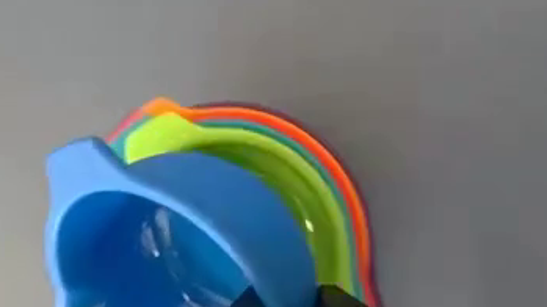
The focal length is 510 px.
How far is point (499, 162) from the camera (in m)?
0.18
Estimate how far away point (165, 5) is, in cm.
19.6
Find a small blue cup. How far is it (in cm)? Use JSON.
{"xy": [171, 231], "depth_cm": 13.2}
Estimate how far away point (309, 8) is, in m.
0.18
